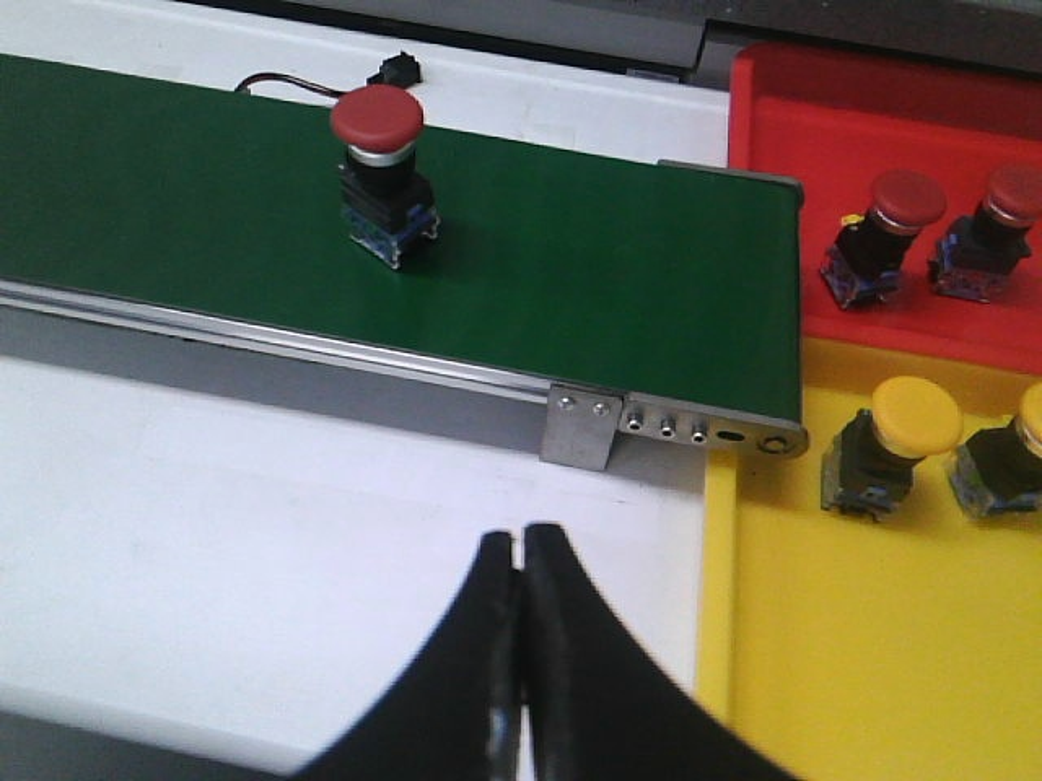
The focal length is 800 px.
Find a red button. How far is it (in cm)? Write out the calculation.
Position in the image: (378, 117)
Endpoints: (331, 118), (422, 118)
Apparent size = 422 − 331 = 91 px
Physical size ≈ 3.7 cm
Depth = focal length × physical size ÷ apparent size = 800 × 3.7 ÷ 91 = 32.5 cm
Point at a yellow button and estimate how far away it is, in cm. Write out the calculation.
Position in the image: (917, 415)
Endpoints: (874, 425), (957, 406)
Apparent size = √((957 − 874)² + (425 − 406)²) = 85 px
Physical size ≈ 3.6 cm
Depth = focal length × physical size ÷ apparent size = 800 × 3.6 ÷ 85 = 33.9 cm
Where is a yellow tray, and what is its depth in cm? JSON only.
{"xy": [870, 650], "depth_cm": 35.6}
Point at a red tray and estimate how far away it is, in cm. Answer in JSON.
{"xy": [826, 117], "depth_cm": 56.5}
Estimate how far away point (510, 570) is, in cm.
9.8
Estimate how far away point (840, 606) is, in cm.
36.7
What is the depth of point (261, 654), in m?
0.35
